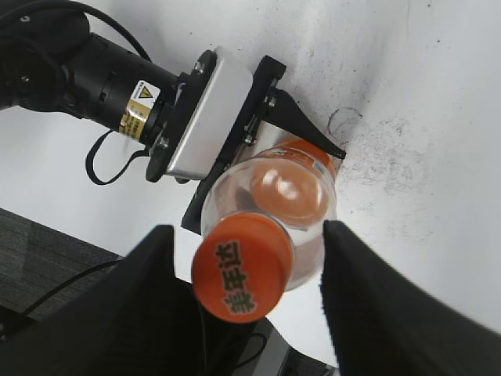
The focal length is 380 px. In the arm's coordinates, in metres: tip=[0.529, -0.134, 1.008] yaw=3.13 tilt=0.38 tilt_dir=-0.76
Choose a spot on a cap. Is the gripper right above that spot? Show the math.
Cap: at (243, 262)
Spot straight below the gripper: (248, 253)
Gap right in the picture ≈ 0.003 m
Gap up in the picture ≈ 0.004 m
Picture right, in the arm's axes = (cos(yaw), sin(yaw)) = (cos(3.13), sin(3.13)) = (-1.000, 0.012)
Picture up, in the arm's axes = (-sin(yaw), cos(yaw)) = (-0.012, -1.000)
Move = gap right * picture right + gap up * picture up = 0.003 * (-1.000, 0.012) + 0.004 * (-0.012, -1.000) = (-0.003, -0.004) m
Goal = tip + move = (0.529, -0.134) + (-0.003, -0.004) = (0.526, -0.138) m
Length of the move = sqrt((-0.003)^2 + (-0.004)^2) = 0.005 m
Lined up (within 0.02 m)? 0.005 < 0.02, so yes
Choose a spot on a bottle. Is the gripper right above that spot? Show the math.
Bottle: at (267, 207)
Spot straight below the gripper: (248, 253)
Gap right in the picture ≈ 0.000 m
Gap up in the picture ≈ 0.008 m
Picture right, in the arm's axes = (cos(yaw), sin(yaw)) = (cos(3.13), sin(3.13)) = (-1.000, 0.012)
Picture up, in the arm's axes = (-sin(yaw), cos(yaw)) = (-0.012, -1.000)
Move = gap right * picture right + gap up * picture up = 0.000 * (-1.000, 0.012) + 0.008 * (-0.012, -1.000) = (0.000, -0.008) m
Goal = tip + move = (0.529, -0.134) + (0.000, -0.008) = (0.529, -0.142) m
Length of the move = sqrt(0.000^2 + (-0.008)^2) = 0.008 m
Lined up (within 0.02 m)? 0.008 < 0.02, so yes
